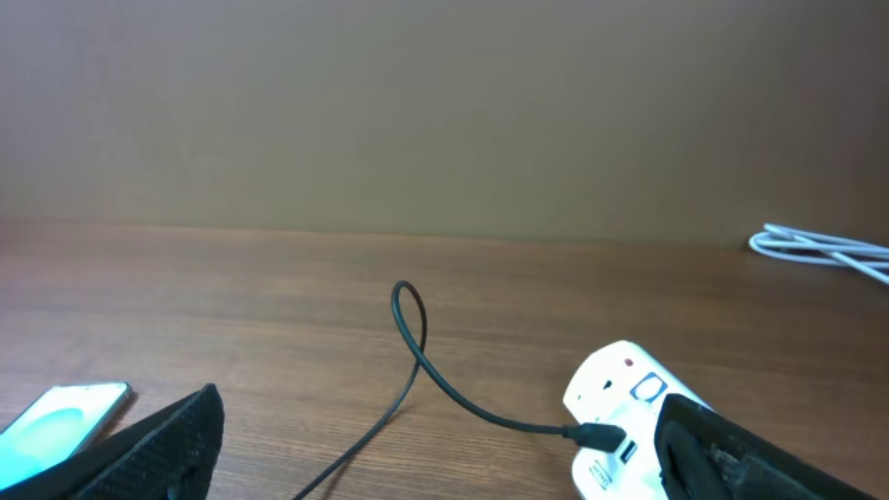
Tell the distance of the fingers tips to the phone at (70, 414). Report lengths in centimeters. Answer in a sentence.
Measured from the fingertips, the phone at (70, 414) is 37.4 cm away.

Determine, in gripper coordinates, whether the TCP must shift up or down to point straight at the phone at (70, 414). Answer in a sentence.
In the gripper's own frame, the vertical direction toward the phone at (70, 414) is down.

